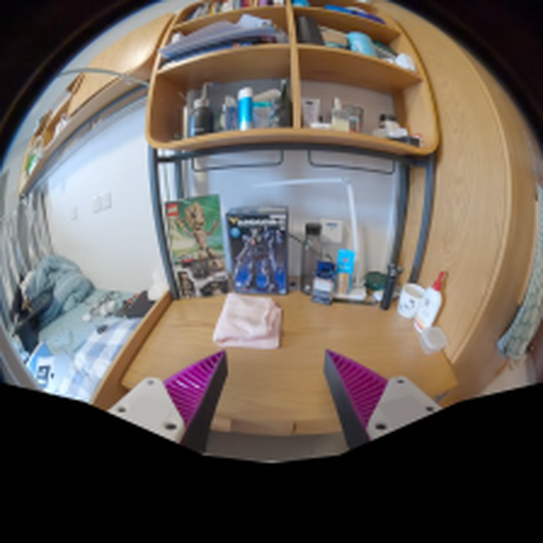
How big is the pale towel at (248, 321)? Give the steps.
Actual size ≈ 17.9 cm
Edges: (220, 319), (280, 324)
Size in the image = √((280 − 220)² + (324 − 319)²) = 60 px
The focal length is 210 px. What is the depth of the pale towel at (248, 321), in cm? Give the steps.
Depth = focal length × actual size ÷ size in the image = 210 × 17.9 ÷ 60 = 62.6 cm
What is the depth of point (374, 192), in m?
0.731
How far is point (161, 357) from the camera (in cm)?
50.1
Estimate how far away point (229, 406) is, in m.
0.387
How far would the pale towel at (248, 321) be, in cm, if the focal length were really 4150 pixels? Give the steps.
Depth = focal length × actual size ÷ size in the image = 4150 × 17.9 ÷ 60 = 1238.1 cm
